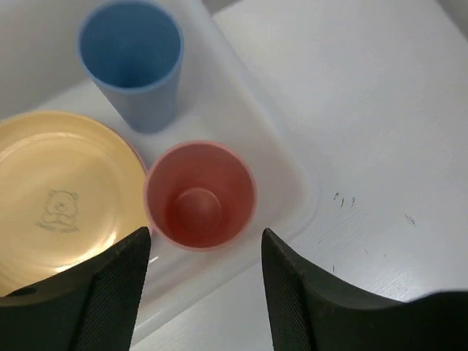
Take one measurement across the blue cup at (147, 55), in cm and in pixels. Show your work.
Physical span ≈ 8.1 cm
Opposite edges: (100, 90), (180, 33)
Span in the image = sqrt((180 - 100)^2 + (90 - 33)^2) = 98 px
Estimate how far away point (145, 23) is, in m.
0.275
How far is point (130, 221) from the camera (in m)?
0.328
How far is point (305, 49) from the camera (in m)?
0.413
